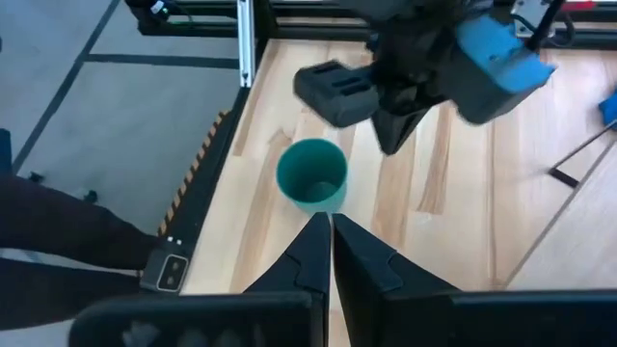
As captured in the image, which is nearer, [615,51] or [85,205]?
[615,51]

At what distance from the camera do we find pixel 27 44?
2066 millimetres

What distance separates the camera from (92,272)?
0.912 metres

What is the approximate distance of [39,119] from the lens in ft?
5.736

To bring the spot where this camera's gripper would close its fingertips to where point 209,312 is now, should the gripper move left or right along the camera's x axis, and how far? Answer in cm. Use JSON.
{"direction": "left", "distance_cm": 2.1}

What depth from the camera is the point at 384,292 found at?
6.0cm

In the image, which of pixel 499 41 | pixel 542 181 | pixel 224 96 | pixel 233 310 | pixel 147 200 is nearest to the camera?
pixel 233 310

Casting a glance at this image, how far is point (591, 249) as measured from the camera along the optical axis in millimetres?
222

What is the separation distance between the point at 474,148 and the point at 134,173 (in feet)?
4.842

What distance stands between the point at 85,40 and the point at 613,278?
2.554 metres

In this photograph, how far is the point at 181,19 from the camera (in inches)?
24.14

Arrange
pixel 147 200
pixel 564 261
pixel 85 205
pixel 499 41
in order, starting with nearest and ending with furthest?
1. pixel 499 41
2. pixel 564 261
3. pixel 85 205
4. pixel 147 200

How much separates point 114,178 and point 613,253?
1691 millimetres

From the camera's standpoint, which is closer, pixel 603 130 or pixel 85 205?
pixel 603 130

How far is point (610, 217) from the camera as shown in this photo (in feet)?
0.747

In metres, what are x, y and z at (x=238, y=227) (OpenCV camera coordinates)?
(-0.093, 0.076, 0.430)

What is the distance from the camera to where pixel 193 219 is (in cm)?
44.7

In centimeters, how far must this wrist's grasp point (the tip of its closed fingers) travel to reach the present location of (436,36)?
14.9

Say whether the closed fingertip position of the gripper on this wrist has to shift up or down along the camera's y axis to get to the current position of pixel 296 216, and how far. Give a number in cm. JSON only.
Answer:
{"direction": "down", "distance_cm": 4.0}

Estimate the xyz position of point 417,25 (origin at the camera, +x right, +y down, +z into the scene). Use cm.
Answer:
(6.9, -9.1, 19.2)

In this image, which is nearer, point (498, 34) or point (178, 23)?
point (498, 34)

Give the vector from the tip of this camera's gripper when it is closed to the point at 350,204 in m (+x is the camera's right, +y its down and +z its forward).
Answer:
(0.048, 0.024, 0.309)

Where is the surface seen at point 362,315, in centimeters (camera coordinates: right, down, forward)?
(1.3, 3.4, 7.4)

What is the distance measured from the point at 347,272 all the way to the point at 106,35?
2430mm

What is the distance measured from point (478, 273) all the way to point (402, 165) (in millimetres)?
159

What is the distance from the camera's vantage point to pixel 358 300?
0.076 meters

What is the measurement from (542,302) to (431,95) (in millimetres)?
217
